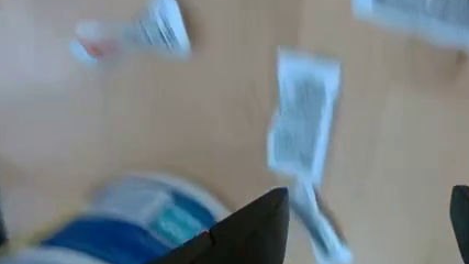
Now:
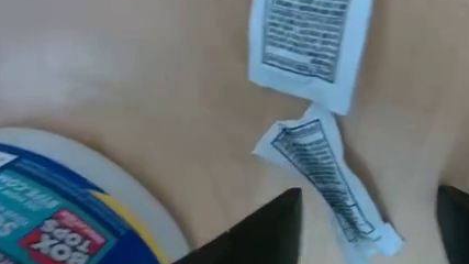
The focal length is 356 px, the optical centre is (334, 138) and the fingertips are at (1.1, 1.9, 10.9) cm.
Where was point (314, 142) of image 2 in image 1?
[301, 198]
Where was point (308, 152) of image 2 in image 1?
[298, 204]
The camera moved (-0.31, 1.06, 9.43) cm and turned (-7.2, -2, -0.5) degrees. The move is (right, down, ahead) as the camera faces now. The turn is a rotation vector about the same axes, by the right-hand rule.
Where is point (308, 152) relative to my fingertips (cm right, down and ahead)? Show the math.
Same point in image 1: (298, 204)
Lens distortion: small
Without the rotation = (298, 204) rotated by (7.2, 2, 0.5) degrees = (311, 158)
Disparity in y = 158 − 152 = 6 px, too small to triangulate
Depth ≈ 10.8 cm
Right of the camera = (x − centre x) × depth / focal length = (308 − 334) × 10.8 / 356 = -0.8 cm
Down from the camera = (y − centre y) × depth / focal length = (152 − 138) × 10.8 / 356 = 0.4 cm
Offset = (right, down, depth) − fingertips = (-0.8, 0.4, 10.8) − (1.1, 1.9, 10.9) = (-1.9, -1.5, -0.1) cm
Between the fingers? maybe
